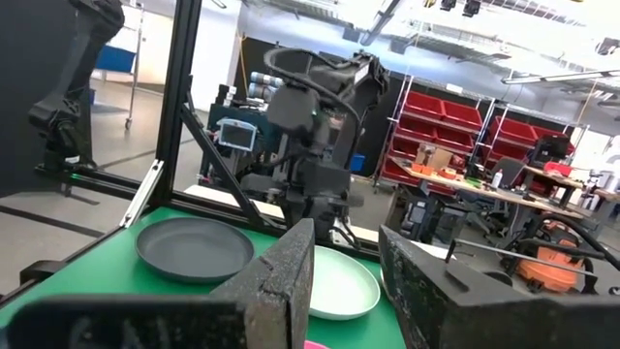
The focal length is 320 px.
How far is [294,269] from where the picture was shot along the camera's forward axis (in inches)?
2.70

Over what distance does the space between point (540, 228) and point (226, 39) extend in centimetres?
415.6

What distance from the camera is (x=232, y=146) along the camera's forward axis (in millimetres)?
2541

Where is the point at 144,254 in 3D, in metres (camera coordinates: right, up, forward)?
(-0.257, -0.121, 0.480)

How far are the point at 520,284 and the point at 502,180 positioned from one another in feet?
3.357

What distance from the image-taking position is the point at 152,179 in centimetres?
61.9

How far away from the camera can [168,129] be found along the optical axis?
0.621 metres

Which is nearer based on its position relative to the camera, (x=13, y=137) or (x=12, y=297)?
(x=12, y=297)

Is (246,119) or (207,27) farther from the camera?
(207,27)

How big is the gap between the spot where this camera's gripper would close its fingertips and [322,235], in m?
0.563

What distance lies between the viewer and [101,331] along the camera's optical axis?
0.037 meters

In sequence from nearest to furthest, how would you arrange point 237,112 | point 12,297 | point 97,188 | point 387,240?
1. point 387,240
2. point 12,297
3. point 97,188
4. point 237,112

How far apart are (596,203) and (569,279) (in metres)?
0.888

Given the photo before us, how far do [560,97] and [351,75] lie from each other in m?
5.323

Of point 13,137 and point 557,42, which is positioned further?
point 557,42

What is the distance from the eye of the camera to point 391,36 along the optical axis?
4.495 metres

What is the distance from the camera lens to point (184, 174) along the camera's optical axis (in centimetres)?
302.0

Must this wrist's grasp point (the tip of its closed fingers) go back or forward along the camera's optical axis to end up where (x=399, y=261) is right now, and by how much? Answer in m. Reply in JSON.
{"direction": "back", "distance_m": 0.026}

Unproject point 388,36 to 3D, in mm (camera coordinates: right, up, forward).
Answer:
(1126, 2018, 4500)

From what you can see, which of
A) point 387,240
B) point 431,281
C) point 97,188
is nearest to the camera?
point 431,281

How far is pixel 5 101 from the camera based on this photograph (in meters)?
1.799

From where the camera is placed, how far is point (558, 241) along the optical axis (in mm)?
2595

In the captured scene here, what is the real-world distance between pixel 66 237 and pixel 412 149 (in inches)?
126.86

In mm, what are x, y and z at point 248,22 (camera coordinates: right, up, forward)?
(-901, 2210, 4490)

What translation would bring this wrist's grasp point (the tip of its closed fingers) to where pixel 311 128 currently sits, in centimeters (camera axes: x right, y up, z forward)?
(-1.0, 8.1, 30.0)

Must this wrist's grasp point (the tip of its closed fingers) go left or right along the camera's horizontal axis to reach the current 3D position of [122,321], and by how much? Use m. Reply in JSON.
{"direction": "left", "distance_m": 0.033}

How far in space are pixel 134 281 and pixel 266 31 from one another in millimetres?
4647
